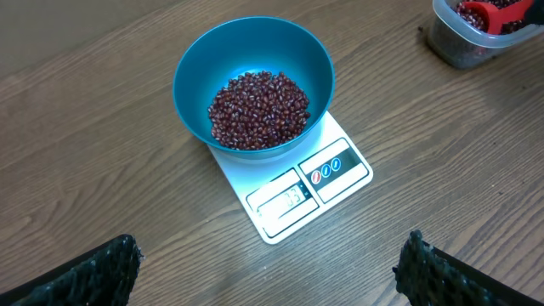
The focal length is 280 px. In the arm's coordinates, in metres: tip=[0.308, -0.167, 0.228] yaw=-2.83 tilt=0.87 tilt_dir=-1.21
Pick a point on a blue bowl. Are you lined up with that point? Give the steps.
Blue bowl: at (256, 43)
Going straight down, the gripper lands at: (284, 267)
Gap right in the picture ~ -0.031 m
Gap up in the picture ~ 0.254 m
Picture right, in the arm's axes = (cos(yaw), sin(yaw)) = (cos(-2.83), sin(-2.83)) = (-0.952, -0.307)
Picture up, in the arm's axes = (-sin(yaw), cos(yaw)) = (0.307, -0.952)
Move = gap right * picture right + gap up * picture up = -0.031 * (-0.952, -0.307) + 0.254 * (0.307, -0.952) = (0.107, -0.232) m
New position = tip + move = (0.308, -0.167) + (0.107, -0.232) = (0.415, -0.399) m
Length of the move = sqrt(0.107**2 + (-0.232)**2) = 0.255 m
Lined up (within 0.02 m)? 0.255 >= 0.02, so no
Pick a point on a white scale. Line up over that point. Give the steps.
White scale: at (290, 186)
Going straight down, the gripper lands at: (284, 267)
Gap right in the picture ~ 0.009 m
Gap up in the picture ~ 0.089 m
Picture right, in the arm's axes = (cos(yaw), sin(yaw)) = (cos(-2.83), sin(-2.83)) = (-0.952, -0.307)
Picture up, in the arm's axes = (-sin(yaw), cos(yaw)) = (0.307, -0.952)
Move = gap right * picture right + gap up * picture up = 0.009 * (-0.952, -0.307) + 0.089 * (0.307, -0.952) = (0.019, -0.087) m
New position = tip + move = (0.308, -0.167) + (0.019, -0.087) = (0.327, -0.254) m
Length of the move = sqrt(0.019**2 + (-0.087)**2) = 0.089 m
Lined up before moving (within 0.02 m)? 0.089 >= 0.02, so no
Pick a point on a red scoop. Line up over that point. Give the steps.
Red scoop: at (495, 16)
Going straight down, the gripper lands at: (284, 267)
Gap right in the picture ~ 0.270 m
Gap up in the picture ~ 0.291 m
Picture right, in the arm's axes = (cos(yaw), sin(yaw)) = (cos(-2.83), sin(-2.83)) = (-0.952, -0.307)
Picture up, in the arm's axes = (-sin(yaw), cos(yaw)) = (0.307, -0.952)
Move = gap right * picture right + gap up * picture up = 0.270 * (-0.952, -0.307) + 0.291 * (0.307, -0.952) = (-0.168, -0.360) m
New position = tip + move = (0.308, -0.167) + (-0.168, -0.360) = (0.140, -0.527) m
Length of the move = sqrt((-0.168)**2 + (-0.360)**2) = 0.397 m
Lined up before moving (within 0.02 m)? 0.397 >= 0.02, so no
